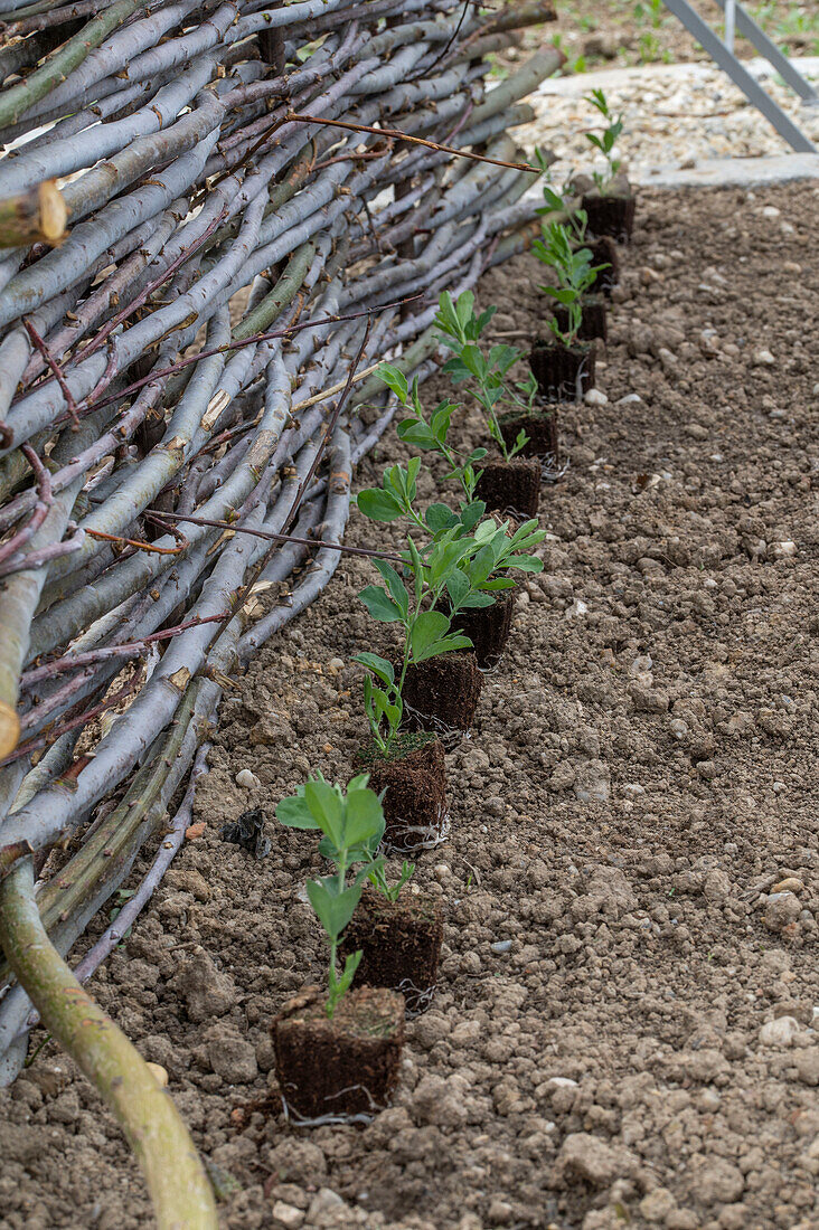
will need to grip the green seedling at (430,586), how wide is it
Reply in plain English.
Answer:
I'd put it at 5.7 cm.
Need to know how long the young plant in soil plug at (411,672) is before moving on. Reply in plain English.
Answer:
Around 17.8 cm long.
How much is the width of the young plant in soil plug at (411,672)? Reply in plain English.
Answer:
It's about 5.0 cm across.
